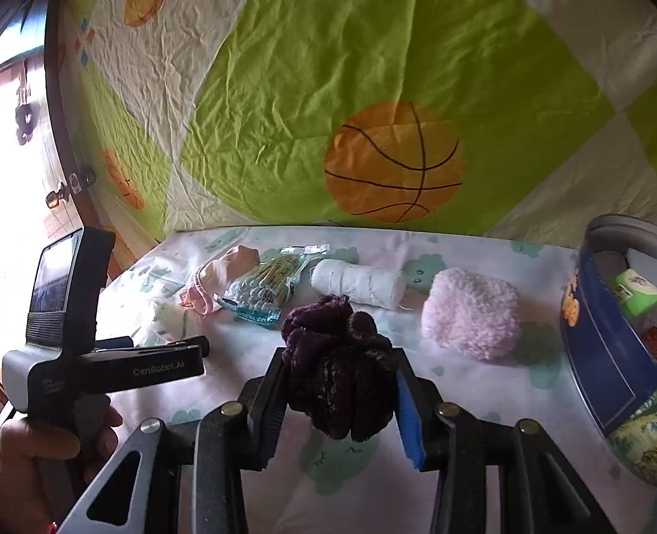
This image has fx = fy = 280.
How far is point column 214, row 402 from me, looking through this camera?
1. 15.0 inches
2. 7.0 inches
2. 7.0 inches
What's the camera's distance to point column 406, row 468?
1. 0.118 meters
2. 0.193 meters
1. 0.118 meters
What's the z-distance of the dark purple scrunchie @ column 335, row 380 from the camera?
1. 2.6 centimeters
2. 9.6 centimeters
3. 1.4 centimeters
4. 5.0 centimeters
2. 9.6 centimeters
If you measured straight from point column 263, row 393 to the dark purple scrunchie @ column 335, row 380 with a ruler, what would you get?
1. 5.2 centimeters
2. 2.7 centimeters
2. 2.7 centimeters
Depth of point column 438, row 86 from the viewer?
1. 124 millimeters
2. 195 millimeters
2. 195 millimeters
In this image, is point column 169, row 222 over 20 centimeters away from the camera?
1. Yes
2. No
1. Yes
